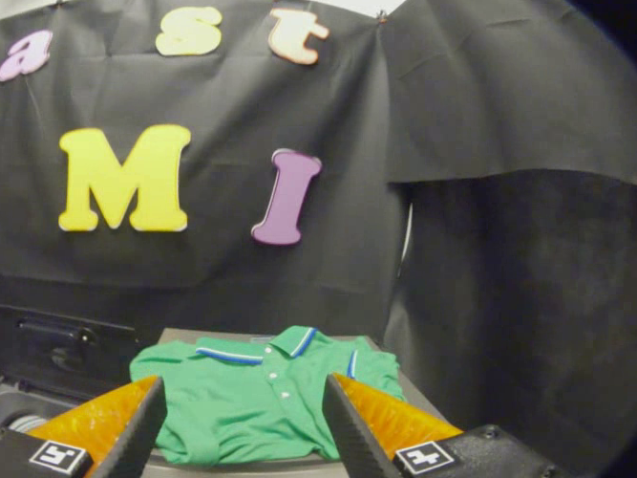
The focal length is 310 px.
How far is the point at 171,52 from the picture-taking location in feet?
2.082

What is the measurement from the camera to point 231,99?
715 millimetres

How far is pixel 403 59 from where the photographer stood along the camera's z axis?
74.1 cm

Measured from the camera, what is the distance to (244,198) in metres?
0.778

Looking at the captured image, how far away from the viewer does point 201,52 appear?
2.178ft

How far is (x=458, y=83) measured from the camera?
581 mm

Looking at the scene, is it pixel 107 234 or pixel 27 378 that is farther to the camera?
pixel 107 234

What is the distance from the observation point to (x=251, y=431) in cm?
22.6

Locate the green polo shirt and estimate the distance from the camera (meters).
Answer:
(251, 400), 0.269 meters

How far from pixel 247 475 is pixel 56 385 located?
0.496m

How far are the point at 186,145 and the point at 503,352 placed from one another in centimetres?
93.9

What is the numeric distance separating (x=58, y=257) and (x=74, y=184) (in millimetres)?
242

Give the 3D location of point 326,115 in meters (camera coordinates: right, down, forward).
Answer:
(0.038, -0.398, 0.804)

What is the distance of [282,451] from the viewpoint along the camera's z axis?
0.217 metres

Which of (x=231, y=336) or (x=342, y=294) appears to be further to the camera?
(x=342, y=294)

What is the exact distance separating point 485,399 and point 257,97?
3.411 ft

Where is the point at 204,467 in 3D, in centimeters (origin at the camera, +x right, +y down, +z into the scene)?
(-9.1, 24.7, 19.6)
